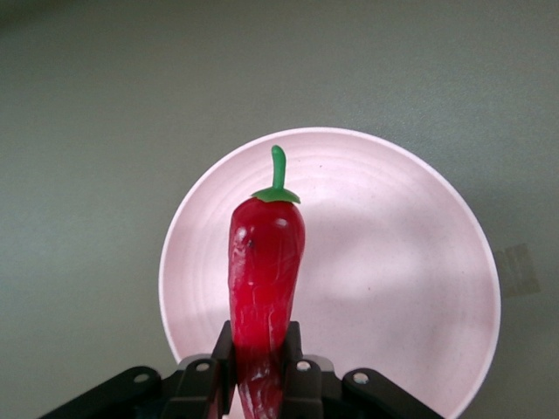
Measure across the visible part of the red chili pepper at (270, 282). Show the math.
Actual size ≈ 2.6 cm
Opposite edges: (228, 282), (295, 282)
Size in the image = 295 − 228 = 67 px
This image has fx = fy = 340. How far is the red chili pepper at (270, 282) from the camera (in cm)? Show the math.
Distance from the camera = focal length × actual size ÷ size in the image = 340 × 2.6 ÷ 67 = 13.2 cm
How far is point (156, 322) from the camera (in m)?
0.253
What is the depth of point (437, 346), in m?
0.198
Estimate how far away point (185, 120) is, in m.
0.237
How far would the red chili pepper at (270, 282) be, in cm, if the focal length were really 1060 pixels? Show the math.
Distance from the camera = focal length × actual size ÷ size in the image = 1060 × 2.6 ÷ 67 = 41.1 cm
